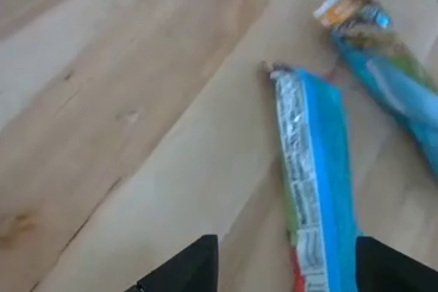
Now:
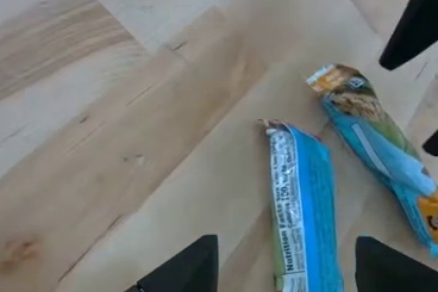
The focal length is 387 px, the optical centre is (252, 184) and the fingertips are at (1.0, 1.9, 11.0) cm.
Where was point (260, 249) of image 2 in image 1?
[272, 202]
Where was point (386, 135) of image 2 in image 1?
[403, 70]
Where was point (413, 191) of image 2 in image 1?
[434, 131]
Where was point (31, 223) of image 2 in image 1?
[24, 193]
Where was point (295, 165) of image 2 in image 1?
[304, 111]
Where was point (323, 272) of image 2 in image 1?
[339, 224]
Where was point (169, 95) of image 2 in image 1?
[161, 41]
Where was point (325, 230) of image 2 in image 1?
[339, 180]
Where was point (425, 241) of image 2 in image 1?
out of view
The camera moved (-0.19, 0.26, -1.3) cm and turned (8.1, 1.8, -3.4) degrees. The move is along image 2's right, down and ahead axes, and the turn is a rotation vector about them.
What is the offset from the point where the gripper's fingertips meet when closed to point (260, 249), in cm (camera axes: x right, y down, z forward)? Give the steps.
Match in image 1: (272, 202)
Lens distortion: small, but the shift is too small to rely on once the turn is undone
Depth by eye: about 18.1 cm
Right of the camera = (x - centre x) * depth / focal length = (260 - 252) * 18.1 / 387 = 0.4 cm
Down from the camera = (y - centre y) * depth / focal length = (249 - 184) * 18.1 / 387 = 3.0 cm
From the fingertips = (right, down, depth) - fingertips = (0.4, 3.0, 18.1) - (1.0, 1.9, 11.0) = (-0.6, 1.1, 7.1) cm
Between the fingers? no
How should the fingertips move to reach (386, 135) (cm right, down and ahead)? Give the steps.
Match in image 1: (403, 70)
Lens distortion: small
Without the rotation = (403, 70) rotated by (-8.1, -1.8, 3.4) degrees = (390, 137)
Shift in x = 390 - 386 = 4 px, too small to triangulate
Depth by eye: about 20.7 cm
Right of the camera = (x - centre x) * depth / focal length = (386 - 252) * 20.7 / 387 = 7.2 cm
Down from the camera = (y - centre y) * depth / focal length = (135 - 184) * 20.7 / 387 = -2.6 cm
From the fingertips = (right, down, depth) - fingertips = (7.2, -2.6, 20.7) - (1.0, 1.9, 11.0) = (6.2, -4.5, 9.7) cm
Between the fingers? no
